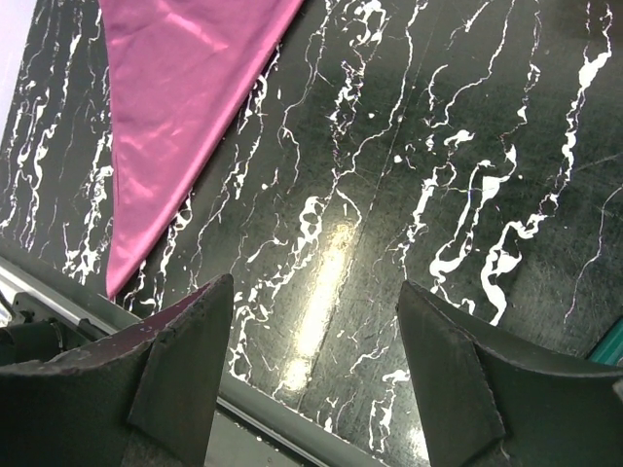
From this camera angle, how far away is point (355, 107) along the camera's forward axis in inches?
13.97

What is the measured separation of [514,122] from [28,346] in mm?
563

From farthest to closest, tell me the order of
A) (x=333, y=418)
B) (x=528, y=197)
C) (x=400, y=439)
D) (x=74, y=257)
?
(x=74, y=257) → (x=333, y=418) → (x=400, y=439) → (x=528, y=197)

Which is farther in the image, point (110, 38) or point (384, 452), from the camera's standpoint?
point (110, 38)

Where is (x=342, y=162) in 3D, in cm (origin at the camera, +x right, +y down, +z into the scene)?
(2.5, -7.0, 35.8)

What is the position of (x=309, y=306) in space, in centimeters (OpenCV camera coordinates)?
(-0.6, 6.6, 36.5)

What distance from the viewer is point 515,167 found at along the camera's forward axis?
0.984 feet

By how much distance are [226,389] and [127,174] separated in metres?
0.283

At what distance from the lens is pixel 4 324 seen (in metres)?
0.541

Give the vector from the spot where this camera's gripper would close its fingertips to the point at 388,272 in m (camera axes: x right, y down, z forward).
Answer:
(0.066, 0.012, 0.187)

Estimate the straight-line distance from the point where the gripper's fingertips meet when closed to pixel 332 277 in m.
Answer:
0.209

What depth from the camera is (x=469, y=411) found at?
8.0 cm

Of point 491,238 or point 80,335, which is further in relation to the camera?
point 80,335

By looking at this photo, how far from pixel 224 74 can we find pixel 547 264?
1.191 feet

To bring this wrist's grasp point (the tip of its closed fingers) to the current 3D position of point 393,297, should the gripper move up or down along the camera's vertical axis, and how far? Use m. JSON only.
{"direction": "down", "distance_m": 0.033}

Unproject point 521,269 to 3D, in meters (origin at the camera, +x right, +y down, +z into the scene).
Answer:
(0.160, 0.025, 0.295)

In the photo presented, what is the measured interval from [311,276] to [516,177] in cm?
19.5

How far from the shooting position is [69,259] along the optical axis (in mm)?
506

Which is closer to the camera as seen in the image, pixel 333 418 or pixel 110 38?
pixel 333 418

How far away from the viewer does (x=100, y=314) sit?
48.3cm

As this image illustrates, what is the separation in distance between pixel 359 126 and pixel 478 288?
0.176 meters

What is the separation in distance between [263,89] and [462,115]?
201mm

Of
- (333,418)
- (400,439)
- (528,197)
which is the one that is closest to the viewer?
(528,197)

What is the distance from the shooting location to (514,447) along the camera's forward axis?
0.065 m

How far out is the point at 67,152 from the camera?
0.515 meters

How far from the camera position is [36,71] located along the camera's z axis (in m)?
0.551

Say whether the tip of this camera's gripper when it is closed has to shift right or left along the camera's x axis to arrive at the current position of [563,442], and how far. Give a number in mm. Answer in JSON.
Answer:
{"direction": "right", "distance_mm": 38}
